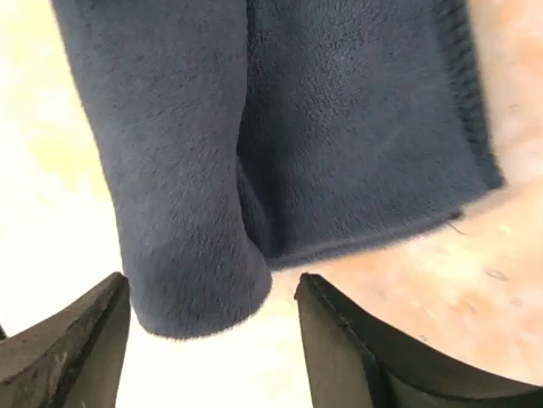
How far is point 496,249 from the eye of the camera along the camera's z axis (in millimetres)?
185

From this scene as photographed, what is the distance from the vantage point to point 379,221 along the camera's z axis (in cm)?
17.5

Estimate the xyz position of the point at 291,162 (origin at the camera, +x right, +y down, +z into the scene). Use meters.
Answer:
(0.007, -0.015, 0.177)

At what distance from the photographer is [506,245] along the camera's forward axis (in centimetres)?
18.4

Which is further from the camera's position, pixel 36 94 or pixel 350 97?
pixel 36 94

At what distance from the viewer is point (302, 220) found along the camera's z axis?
0.588 ft

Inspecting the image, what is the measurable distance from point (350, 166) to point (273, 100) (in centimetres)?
3.5

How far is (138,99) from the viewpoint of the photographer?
0.481 ft

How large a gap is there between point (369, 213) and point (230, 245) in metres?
0.052

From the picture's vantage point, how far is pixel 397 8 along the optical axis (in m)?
0.163

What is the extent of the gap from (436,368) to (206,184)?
0.092 metres

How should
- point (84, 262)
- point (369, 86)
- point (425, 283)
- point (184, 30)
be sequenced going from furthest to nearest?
point (84, 262) > point (425, 283) > point (369, 86) > point (184, 30)

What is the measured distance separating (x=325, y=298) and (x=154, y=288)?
0.060 metres

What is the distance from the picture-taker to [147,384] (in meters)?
0.231

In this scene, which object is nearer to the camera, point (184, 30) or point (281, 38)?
point (184, 30)

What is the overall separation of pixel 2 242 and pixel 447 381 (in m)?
0.221

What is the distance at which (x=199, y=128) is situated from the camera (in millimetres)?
150

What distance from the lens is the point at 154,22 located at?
146 mm

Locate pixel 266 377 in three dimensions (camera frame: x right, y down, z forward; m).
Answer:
(-0.002, 0.077, 0.217)

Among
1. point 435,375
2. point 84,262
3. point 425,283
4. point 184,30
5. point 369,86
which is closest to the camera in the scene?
point 435,375

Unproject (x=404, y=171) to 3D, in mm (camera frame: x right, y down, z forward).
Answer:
(45, -11, 171)

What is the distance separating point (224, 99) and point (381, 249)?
0.085 m

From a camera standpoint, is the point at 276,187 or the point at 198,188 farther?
the point at 276,187
